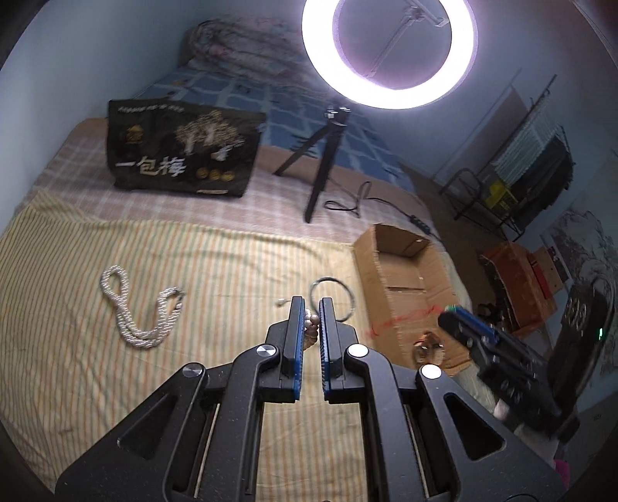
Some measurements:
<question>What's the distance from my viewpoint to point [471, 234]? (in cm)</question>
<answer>171.9 centimetres</answer>
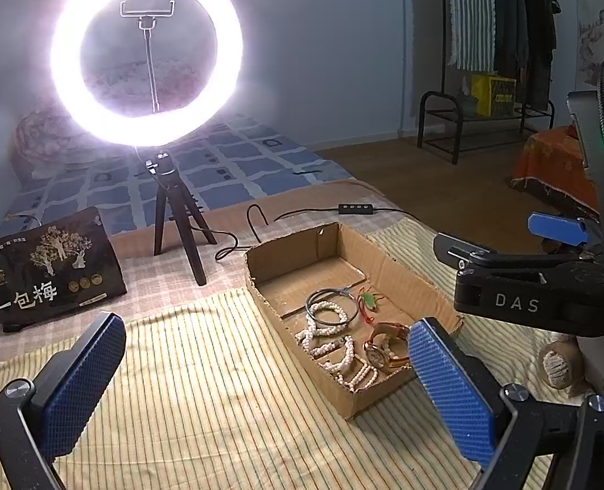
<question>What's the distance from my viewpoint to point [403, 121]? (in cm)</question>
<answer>220.9 centimetres</answer>
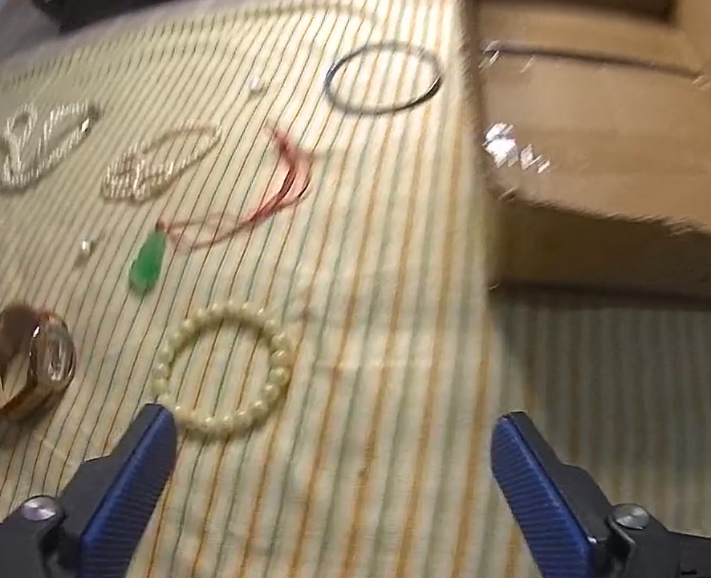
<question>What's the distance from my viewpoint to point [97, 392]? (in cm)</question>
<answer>20.2 centimetres</answer>
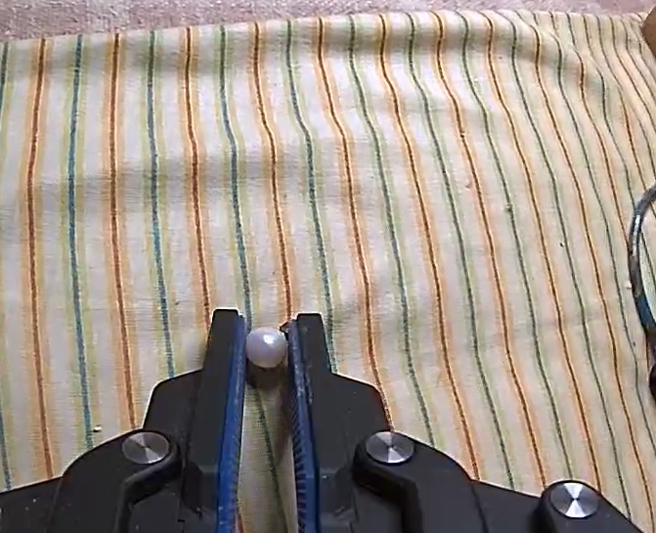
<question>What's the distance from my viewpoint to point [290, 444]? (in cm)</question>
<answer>12.7 centimetres</answer>
